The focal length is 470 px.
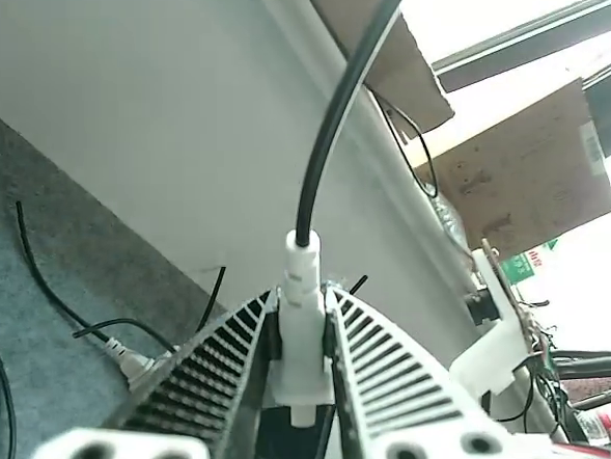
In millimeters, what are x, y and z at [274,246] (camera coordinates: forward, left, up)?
(502, 33, -18)

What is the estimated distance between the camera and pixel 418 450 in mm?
72

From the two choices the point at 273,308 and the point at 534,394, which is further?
the point at 534,394

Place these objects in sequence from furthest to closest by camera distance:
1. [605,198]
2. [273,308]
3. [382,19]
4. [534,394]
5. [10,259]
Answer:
[534,394] → [605,198] → [10,259] → [273,308] → [382,19]

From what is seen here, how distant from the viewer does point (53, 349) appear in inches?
13.11

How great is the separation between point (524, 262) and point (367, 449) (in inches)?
23.91

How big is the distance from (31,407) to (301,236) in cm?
27.4

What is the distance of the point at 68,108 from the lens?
402 mm

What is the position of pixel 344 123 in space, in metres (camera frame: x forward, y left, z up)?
(0.406, -0.034, 0.092)

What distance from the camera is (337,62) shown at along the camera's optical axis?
374 millimetres

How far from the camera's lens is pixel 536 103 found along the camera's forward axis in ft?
1.496

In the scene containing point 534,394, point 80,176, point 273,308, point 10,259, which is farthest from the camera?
point 534,394

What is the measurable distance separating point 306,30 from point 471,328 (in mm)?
414

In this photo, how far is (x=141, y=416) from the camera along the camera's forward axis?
0.273 ft

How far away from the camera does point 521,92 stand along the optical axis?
49.2cm

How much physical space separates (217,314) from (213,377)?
45.2 centimetres

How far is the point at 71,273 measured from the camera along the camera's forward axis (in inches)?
15.11

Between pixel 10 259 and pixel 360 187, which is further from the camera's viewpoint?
pixel 360 187

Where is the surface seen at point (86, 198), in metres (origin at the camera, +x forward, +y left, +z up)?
(0.449, 0.207, 0.029)

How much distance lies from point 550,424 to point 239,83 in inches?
25.68

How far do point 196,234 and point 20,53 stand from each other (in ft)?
0.702

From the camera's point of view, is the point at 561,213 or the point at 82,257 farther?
the point at 561,213

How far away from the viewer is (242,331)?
11.2 cm
